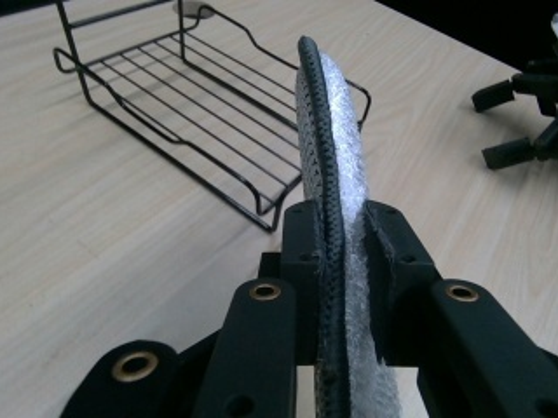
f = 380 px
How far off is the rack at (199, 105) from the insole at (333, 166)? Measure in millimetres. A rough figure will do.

265 mm

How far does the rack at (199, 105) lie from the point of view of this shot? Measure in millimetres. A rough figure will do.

346 mm

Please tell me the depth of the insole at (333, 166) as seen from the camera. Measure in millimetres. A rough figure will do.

110 mm

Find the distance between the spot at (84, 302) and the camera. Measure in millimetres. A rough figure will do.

223 mm

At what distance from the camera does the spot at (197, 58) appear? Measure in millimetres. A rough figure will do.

394 mm

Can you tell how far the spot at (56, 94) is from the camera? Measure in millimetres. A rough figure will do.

329 mm

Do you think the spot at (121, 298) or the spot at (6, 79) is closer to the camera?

the spot at (121, 298)

